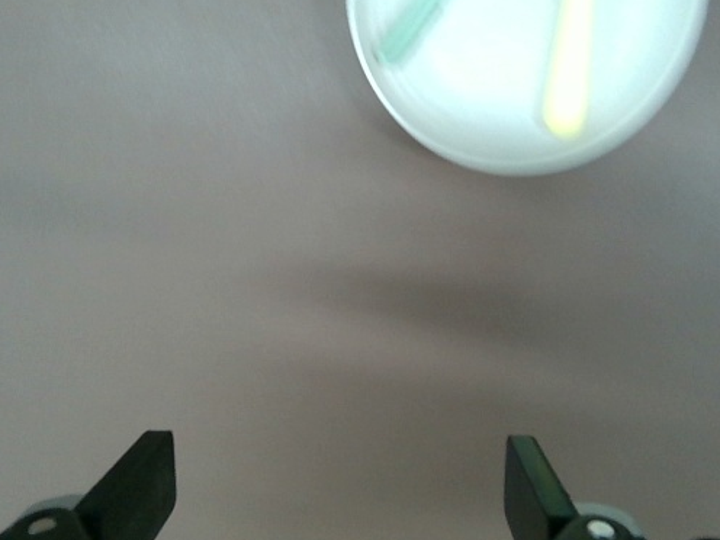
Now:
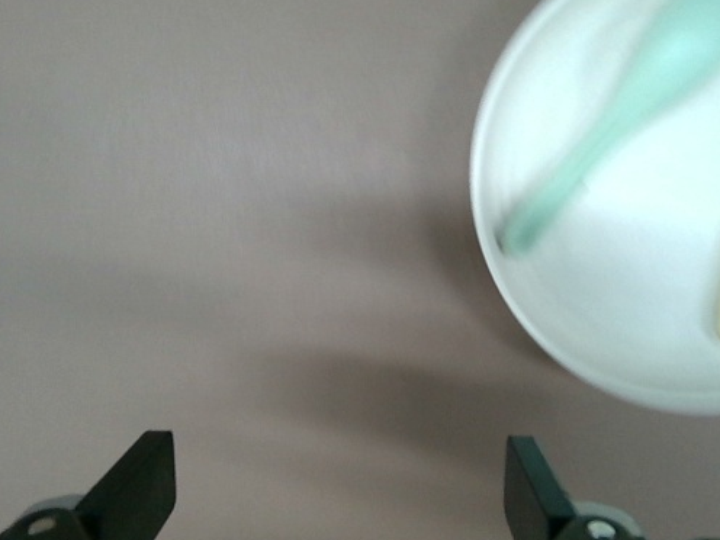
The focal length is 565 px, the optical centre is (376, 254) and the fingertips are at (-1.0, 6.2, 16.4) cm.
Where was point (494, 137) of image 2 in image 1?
out of view
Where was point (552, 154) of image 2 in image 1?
out of view
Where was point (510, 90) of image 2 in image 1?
out of view
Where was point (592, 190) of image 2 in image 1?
[447, 12]
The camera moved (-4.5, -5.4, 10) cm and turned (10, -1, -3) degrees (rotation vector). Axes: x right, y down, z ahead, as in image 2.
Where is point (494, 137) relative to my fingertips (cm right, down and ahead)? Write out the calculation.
Match in image 1: out of view, so can't triangulate
Depth by eye ≈ 25.4 cm
Right of the camera = (x - centre x) * depth / focal length = (494 - 376) * 25.4 / 565 = 5.3 cm
Down from the camera = (y - centre y) * depth / focal length = (137 - 254) * 25.4 / 565 = -5.3 cm
Offset = (right, down, depth) - fingertips = (5.3, -5.3, 25.4) - (-1.0, 6.2, 16.4) = (6.3, -11.5, 9.0) cm
Between the fingers? no
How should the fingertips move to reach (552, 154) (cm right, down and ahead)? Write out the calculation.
Match in image 1: out of view, so can't triangulate
Depth by eye ≈ 26.3 cm
Right of the camera = (x - centre x) * depth / focal length = (552 - 376) * 26.3 / 565 = 8.2 cm
Down from the camera = (y - centre y) * depth / focal length = (154 - 254) * 26.3 / 565 = -4.7 cm
Offset = (right, down, depth) - fingertips = (8.2, -4.7, 26.3) - (-1.0, 6.2, 16.4) = (9.2, -10.9, 9.9) cm
Between the fingers? no
